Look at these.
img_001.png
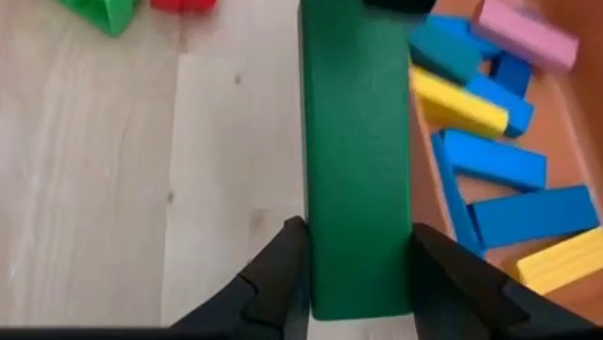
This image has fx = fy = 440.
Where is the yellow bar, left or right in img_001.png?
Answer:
Right.
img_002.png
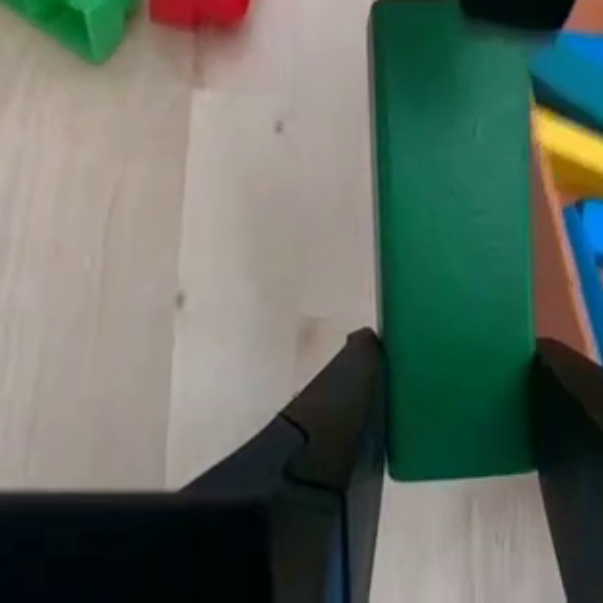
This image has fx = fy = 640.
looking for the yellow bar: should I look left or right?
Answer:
Right.
